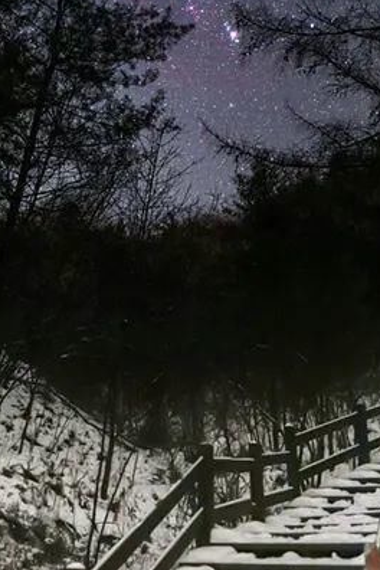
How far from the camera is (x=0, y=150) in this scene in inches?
489

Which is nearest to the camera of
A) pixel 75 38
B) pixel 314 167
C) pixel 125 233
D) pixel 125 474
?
pixel 314 167

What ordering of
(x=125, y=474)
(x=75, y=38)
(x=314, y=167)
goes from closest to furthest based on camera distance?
(x=314, y=167)
(x=75, y=38)
(x=125, y=474)

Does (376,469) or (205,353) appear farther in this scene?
(205,353)

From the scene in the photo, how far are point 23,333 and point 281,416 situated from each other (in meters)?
8.73

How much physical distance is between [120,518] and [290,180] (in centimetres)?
760

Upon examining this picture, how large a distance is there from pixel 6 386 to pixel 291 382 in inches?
388

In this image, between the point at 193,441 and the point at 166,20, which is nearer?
the point at 166,20

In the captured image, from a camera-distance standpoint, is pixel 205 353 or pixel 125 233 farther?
pixel 205 353

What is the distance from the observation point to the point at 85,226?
605 inches

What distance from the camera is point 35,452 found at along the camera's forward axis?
46.0ft

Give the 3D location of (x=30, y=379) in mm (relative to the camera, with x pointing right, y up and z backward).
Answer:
(-4147, -2359, -17877)

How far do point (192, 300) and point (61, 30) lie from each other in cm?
1204

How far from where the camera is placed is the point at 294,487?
34.4ft

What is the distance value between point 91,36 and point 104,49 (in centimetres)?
38

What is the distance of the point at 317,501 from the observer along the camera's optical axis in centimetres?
993

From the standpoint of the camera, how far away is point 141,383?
22.3 meters

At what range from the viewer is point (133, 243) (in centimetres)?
1998

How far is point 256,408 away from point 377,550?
15795 millimetres

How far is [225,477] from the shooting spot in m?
18.1

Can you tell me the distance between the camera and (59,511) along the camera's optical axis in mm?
11691

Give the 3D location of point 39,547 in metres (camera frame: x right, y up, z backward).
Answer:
(-2.12, -3.57, -10.00)

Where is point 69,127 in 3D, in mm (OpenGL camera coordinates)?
(-2417, 3167, -13124)
